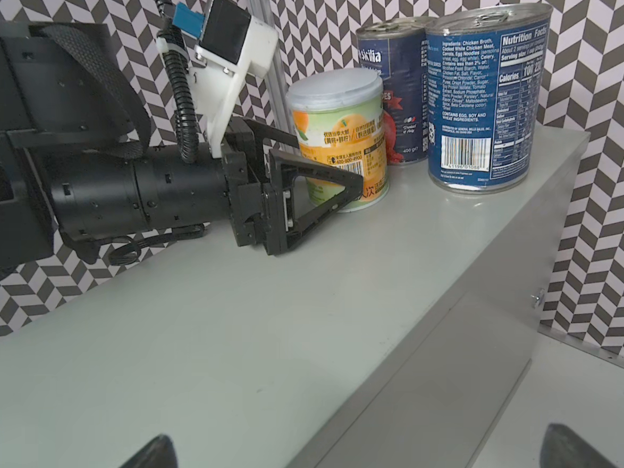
I need the distance from the fingertips to the short yellow-orange fruit can at x=338, y=138.
Answer: Around 21.7 centimetres
